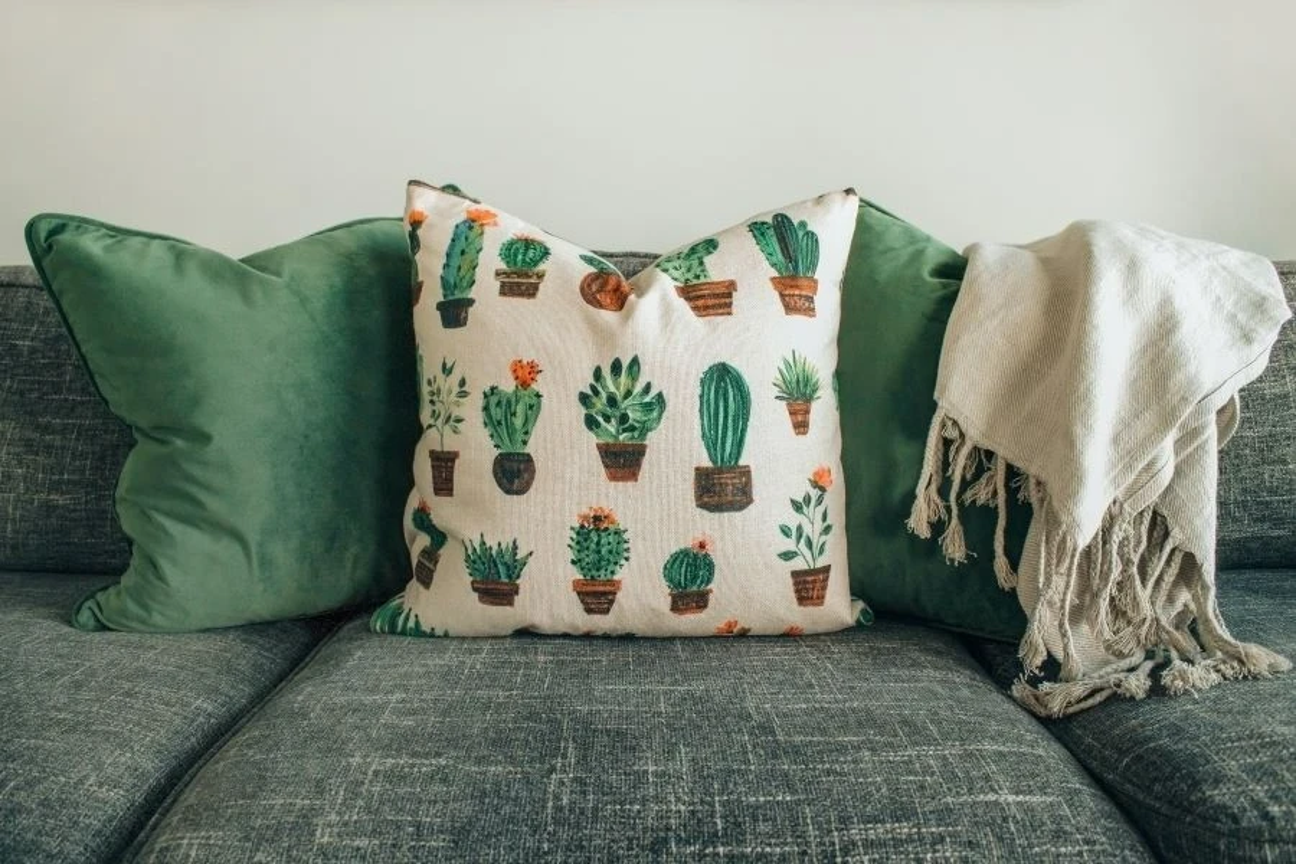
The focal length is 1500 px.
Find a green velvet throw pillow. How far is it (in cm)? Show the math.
Position in the image: (899, 435)
Edge pixels: (864, 202), (938, 621)
Span in pixels = √((938 - 864)² + (621 - 202)²) = 425 px
Actual span ≈ 44.3 cm
Depth = focal length × actual span / span in pixels = 1500 × 44.3 / 425 = 156.4 cm
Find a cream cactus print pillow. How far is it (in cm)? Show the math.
Position in the image: (624, 429)
Edge pixels: (416, 451), (835, 408)
Span in pixels = √((835 - 416)² + (451 - 408)²) = 421 px
Actual span ≈ 41.7 cm
Depth = focal length × actual span / span in pixels = 1500 × 41.7 / 421 = 148.6 cm
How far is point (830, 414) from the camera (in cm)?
153.1
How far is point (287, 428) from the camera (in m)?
1.554
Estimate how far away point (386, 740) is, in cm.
127.8
